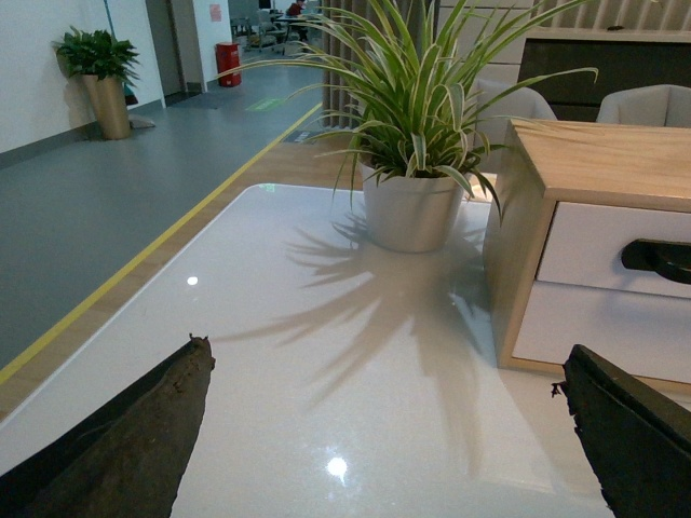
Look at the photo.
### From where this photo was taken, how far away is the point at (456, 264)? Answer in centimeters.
65.3

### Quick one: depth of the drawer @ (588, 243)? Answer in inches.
14.3

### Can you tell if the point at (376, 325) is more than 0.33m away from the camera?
yes

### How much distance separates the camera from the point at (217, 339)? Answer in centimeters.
50.1

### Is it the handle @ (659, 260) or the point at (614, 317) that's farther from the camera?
point at (614, 317)

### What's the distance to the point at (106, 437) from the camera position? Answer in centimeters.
6.6

